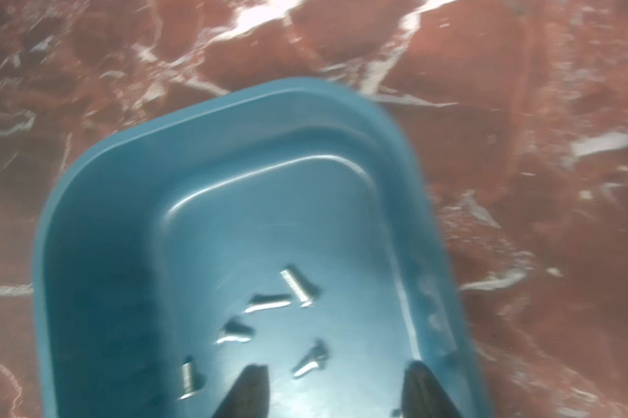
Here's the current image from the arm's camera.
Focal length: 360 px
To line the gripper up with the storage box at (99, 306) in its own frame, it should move 10.8 centimetres to the left and 3.3 centimetres down.
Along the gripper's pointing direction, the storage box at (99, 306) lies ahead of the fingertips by 5.8 centimetres.
